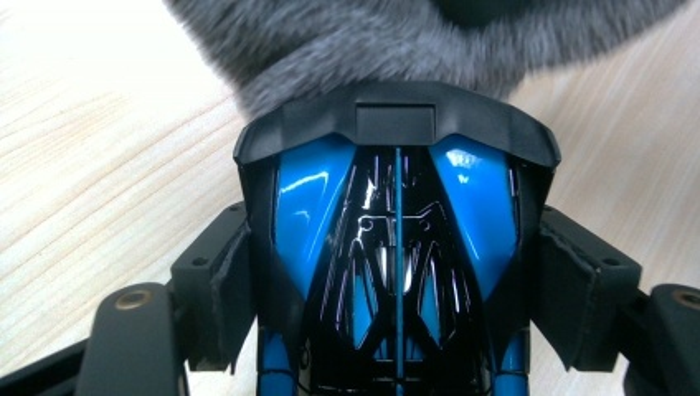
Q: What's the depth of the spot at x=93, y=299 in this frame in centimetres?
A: 15.5 cm
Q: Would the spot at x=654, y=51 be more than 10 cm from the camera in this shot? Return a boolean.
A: true
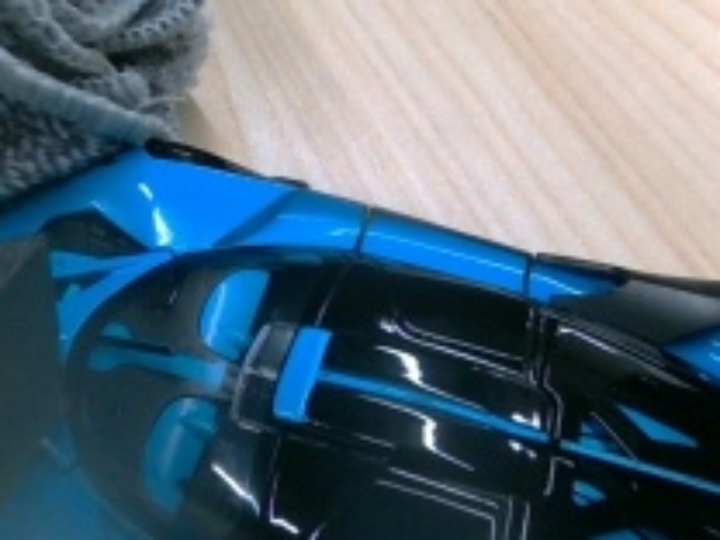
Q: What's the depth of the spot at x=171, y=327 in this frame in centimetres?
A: 10.1 cm
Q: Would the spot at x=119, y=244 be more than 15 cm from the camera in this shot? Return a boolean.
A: false
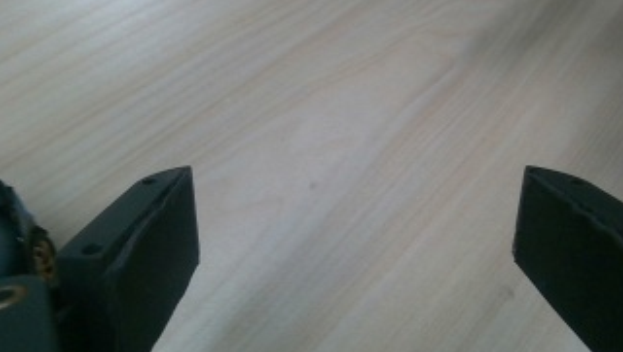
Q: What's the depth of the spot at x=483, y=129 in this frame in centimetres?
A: 19.4 cm
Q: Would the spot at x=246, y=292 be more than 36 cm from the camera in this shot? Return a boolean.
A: false
